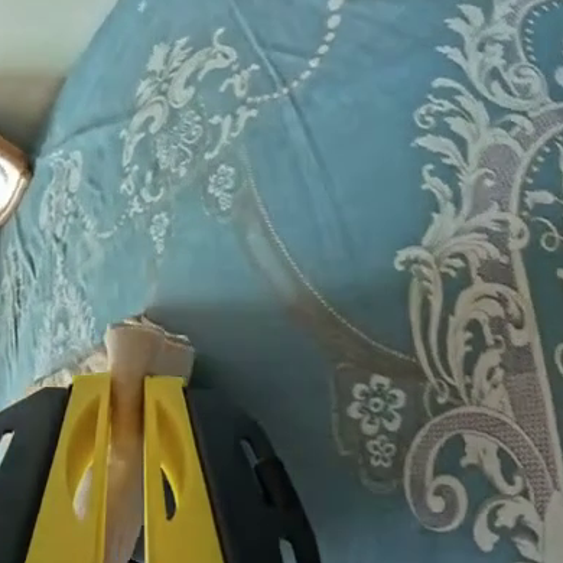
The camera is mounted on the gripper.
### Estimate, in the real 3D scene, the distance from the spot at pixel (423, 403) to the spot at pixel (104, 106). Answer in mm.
753 millimetres

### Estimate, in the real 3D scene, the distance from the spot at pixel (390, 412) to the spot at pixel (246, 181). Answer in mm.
271 millimetres

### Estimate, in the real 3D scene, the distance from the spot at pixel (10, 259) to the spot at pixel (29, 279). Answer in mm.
244 millimetres

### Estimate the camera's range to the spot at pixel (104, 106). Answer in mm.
724 millimetres

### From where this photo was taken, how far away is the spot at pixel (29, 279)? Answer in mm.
902 millimetres

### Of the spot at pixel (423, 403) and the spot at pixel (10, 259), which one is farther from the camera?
The spot at pixel (10, 259)

